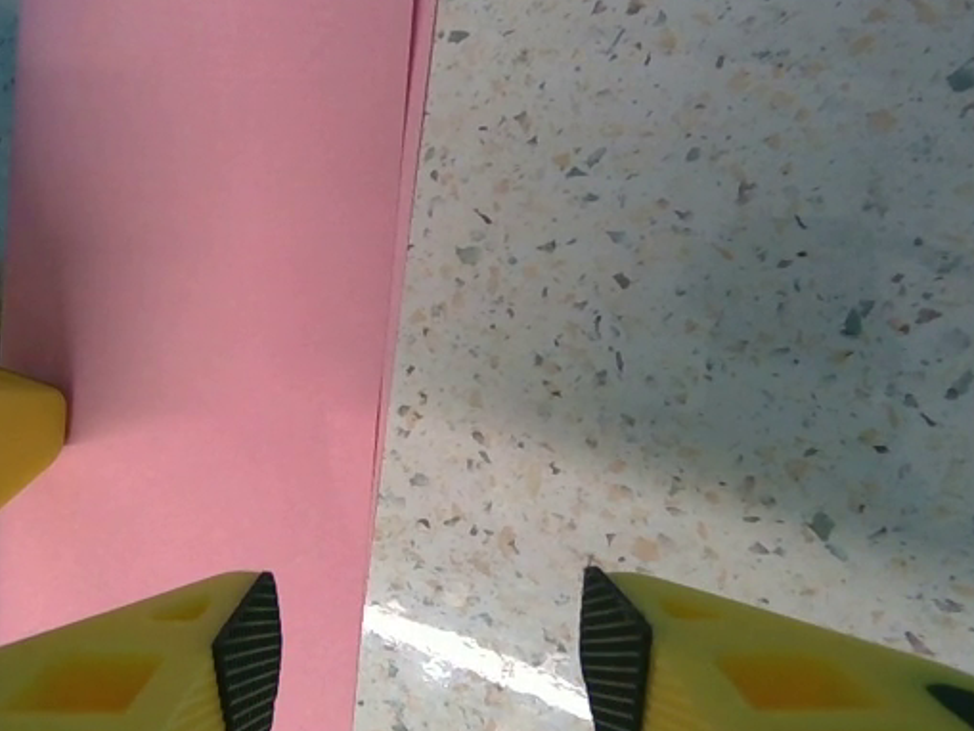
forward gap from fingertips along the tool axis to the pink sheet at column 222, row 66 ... 9.0 centimetres.
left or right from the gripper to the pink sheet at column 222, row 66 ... Left.
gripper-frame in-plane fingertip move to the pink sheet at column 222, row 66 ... 4.2 centimetres left, 5.4 centimetres up.
